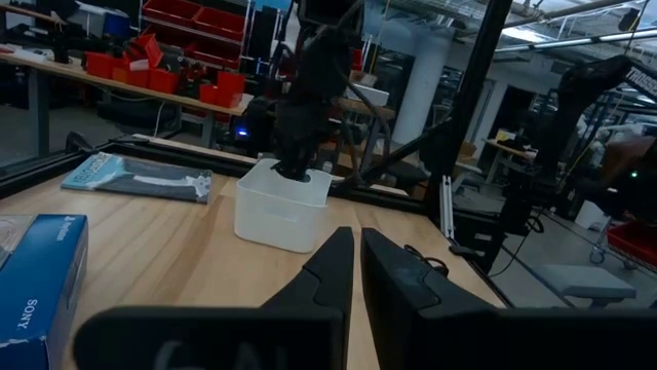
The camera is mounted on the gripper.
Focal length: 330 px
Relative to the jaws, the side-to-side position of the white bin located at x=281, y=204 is 84 millimeters to the left.
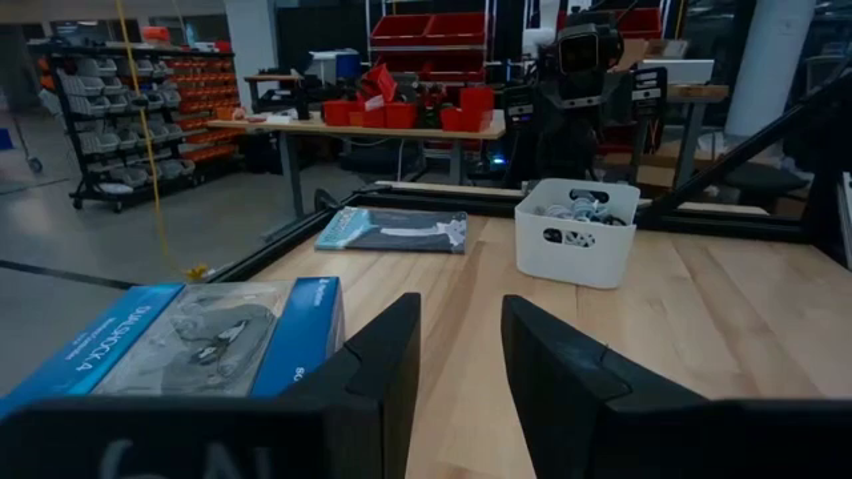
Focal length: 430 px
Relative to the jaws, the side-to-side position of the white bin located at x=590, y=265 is 173 millimeters to the right.
